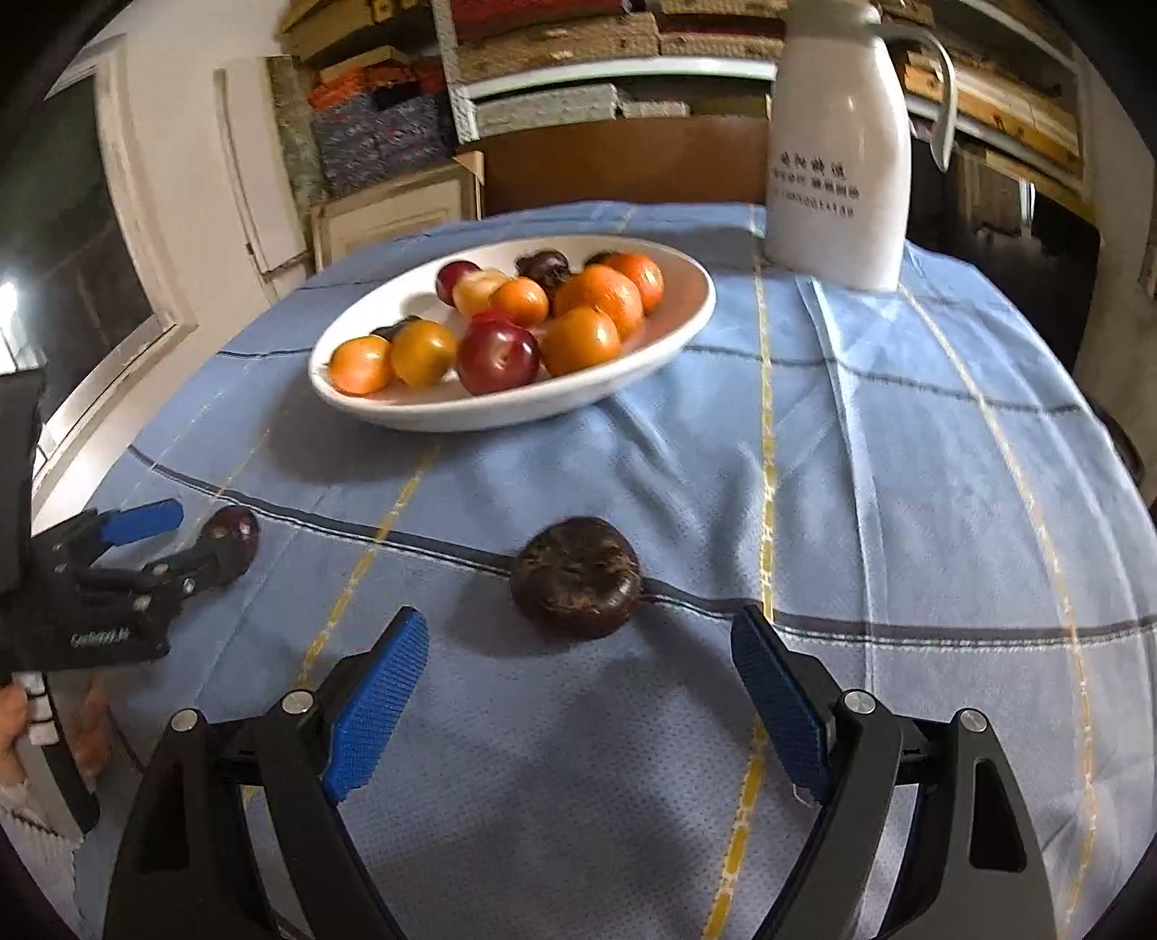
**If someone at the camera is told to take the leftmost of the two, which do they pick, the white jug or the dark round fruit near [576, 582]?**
the dark round fruit

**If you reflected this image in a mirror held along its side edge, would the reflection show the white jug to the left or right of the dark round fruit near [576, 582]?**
left

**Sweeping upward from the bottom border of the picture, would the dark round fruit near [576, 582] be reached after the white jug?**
no

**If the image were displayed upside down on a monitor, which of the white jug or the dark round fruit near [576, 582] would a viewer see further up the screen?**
the dark round fruit

